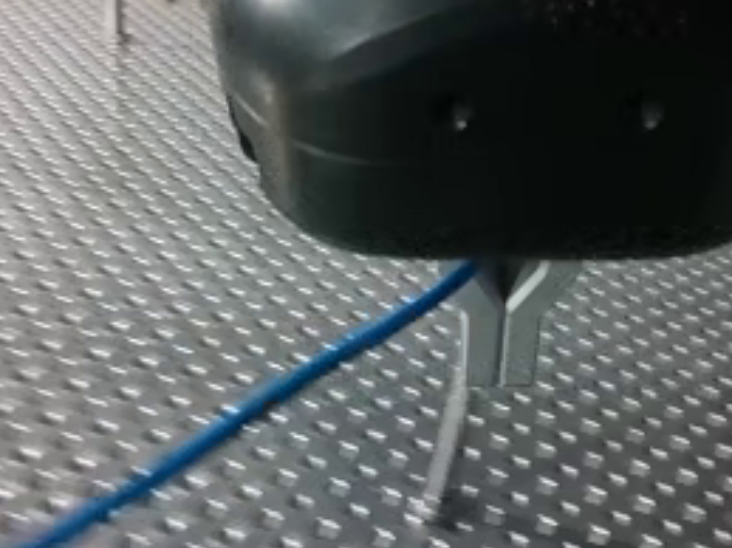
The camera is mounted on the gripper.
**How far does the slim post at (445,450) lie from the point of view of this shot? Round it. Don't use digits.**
Thirty centimetres.

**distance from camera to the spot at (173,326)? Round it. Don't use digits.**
Thirty-nine centimetres.

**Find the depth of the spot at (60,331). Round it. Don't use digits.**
Thirty-eight centimetres.

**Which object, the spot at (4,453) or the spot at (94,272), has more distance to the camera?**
The spot at (94,272).

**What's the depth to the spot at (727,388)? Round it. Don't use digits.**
Forty centimetres.

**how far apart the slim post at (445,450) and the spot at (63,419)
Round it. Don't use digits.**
Fifteen centimetres.

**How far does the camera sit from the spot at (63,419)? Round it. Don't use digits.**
Thirty-three centimetres.

